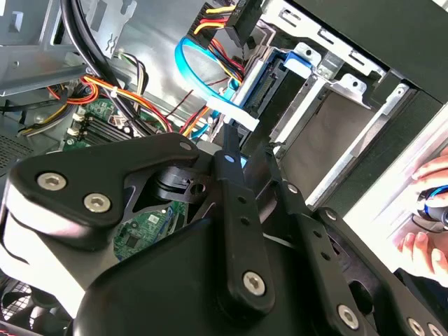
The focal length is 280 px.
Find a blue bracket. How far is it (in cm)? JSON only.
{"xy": [297, 61], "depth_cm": 16.3}
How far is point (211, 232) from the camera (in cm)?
8.2
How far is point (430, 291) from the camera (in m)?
0.73
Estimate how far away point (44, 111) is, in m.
0.33
